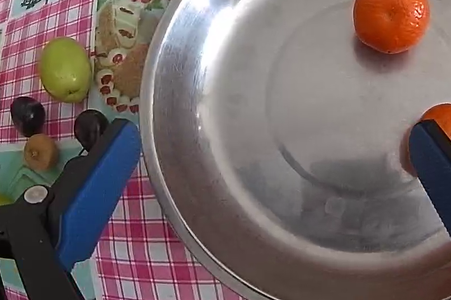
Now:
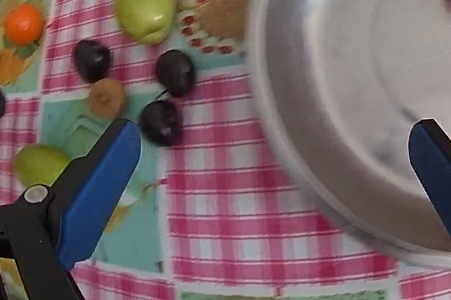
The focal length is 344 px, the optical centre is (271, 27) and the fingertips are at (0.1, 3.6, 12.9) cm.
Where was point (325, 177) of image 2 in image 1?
[212, 237]
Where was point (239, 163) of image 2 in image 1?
[152, 215]
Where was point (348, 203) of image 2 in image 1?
[233, 263]
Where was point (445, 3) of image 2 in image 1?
[350, 54]
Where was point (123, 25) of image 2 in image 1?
[46, 86]
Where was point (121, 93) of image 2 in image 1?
[51, 147]
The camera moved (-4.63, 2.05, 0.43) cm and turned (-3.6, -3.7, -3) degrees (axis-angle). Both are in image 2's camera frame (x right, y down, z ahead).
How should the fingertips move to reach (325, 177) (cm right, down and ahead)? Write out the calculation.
Match in image 1: (212, 237)
Lens distortion: too large to triangulate
Estimated depth: about 13.7 cm
Right of the camera: about 2.3 cm
Down from the camera: about 6.5 cm
From the fingertips = (right, down, depth) - fingertips = (2.3, 6.5, 13.7) - (0.1, 3.6, 12.9) = (2.2, 2.9, 0.8) cm
If I closed now, would that point be between the fingertips? no
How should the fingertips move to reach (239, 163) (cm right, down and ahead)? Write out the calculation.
Match in image 1: (152, 215)
Lens distortion: too large to triangulate
Estimated depth: about 17.2 cm
Right of the camera: about -1.7 cm
Down from the camera: about 7.2 cm
From the fingertips = (right, down, depth) - fingertips = (-1.7, 7.2, 17.2) - (0.1, 3.6, 12.9) = (-1.8, 3.6, 4.3) cm
If I closed now, would that point be between the fingertips? no
